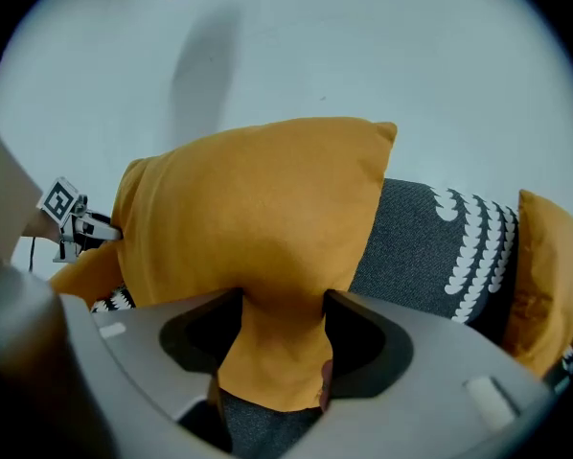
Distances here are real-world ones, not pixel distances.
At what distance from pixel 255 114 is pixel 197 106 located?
0.524ft

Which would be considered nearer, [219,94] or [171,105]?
[219,94]

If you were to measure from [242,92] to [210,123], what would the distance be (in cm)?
9.9

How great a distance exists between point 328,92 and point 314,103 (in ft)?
0.09

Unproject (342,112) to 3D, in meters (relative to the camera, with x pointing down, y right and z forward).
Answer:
(-0.178, 0.088, 0.176)

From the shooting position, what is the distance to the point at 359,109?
0.544 feet

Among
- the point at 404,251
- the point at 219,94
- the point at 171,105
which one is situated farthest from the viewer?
the point at 171,105

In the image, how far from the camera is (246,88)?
7.58 inches

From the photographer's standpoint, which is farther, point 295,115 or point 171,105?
point 171,105

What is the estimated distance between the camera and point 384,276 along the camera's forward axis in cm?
19.3

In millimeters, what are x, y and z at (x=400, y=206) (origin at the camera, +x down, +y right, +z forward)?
(-30, 159, 172)

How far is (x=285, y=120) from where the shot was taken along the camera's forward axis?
0.679 ft

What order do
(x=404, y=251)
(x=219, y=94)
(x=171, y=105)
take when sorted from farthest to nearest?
(x=171, y=105), (x=219, y=94), (x=404, y=251)

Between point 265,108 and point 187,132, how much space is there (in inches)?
8.65

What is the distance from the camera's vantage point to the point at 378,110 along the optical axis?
0.16m

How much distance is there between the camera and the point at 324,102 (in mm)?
176

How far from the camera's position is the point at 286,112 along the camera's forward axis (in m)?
0.20

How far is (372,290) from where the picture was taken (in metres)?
0.20

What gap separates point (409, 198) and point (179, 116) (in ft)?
1.68

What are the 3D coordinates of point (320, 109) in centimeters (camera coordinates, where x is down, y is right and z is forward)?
(-18.8, 5.5, 18.4)

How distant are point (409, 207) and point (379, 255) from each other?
0.08m

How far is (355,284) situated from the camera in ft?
0.69
